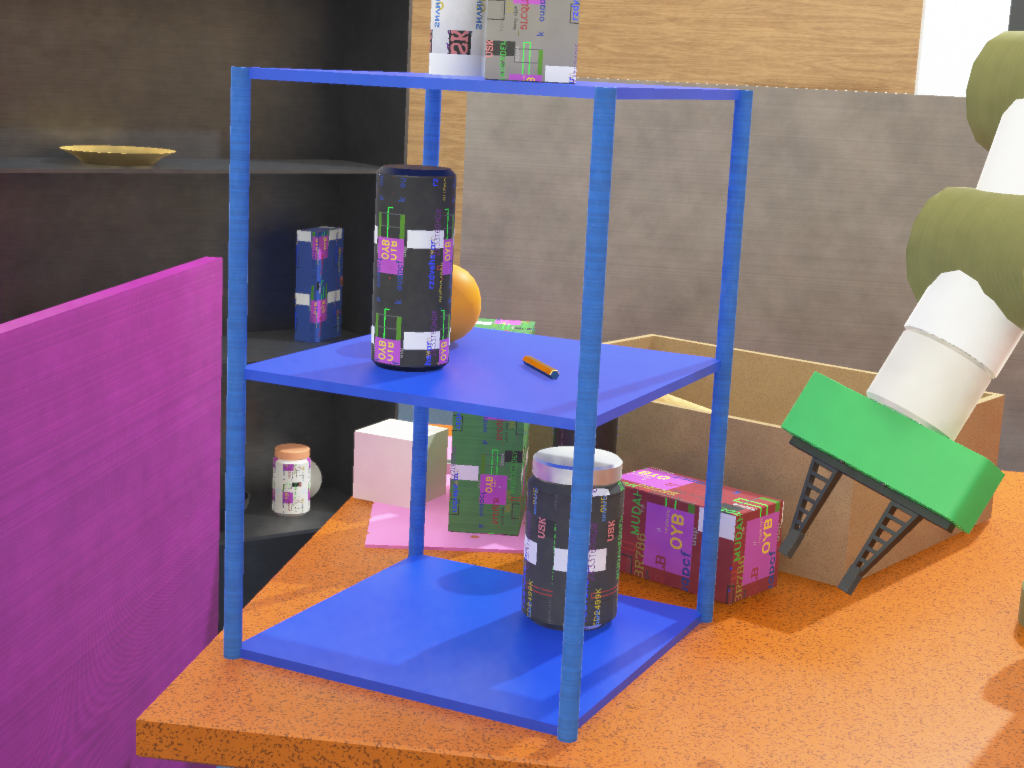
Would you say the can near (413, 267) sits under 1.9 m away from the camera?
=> yep
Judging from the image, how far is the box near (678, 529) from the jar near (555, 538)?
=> 0.162 m
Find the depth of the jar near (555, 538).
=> 1.125 m
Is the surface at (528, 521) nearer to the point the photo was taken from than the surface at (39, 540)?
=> yep
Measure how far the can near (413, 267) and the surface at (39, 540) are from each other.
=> 0.535 m
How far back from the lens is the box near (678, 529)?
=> 1.252 m
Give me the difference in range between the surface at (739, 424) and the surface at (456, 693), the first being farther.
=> 0.306 m
